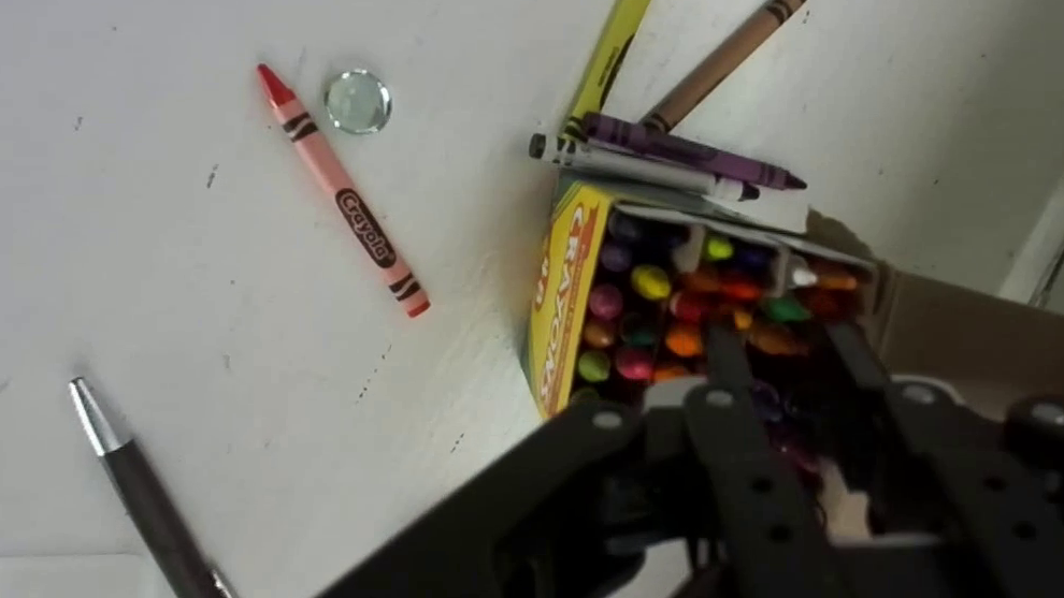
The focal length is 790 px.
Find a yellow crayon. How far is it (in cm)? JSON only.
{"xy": [629, 9], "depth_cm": 26.2}
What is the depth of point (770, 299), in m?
0.18
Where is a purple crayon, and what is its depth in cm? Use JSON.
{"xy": [615, 132], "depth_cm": 25.6}
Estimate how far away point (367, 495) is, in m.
0.28
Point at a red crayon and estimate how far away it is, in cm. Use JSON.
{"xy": [314, 148], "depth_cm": 24.6}
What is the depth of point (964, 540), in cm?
9.2
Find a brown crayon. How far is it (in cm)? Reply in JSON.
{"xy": [767, 19], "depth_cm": 27.6}
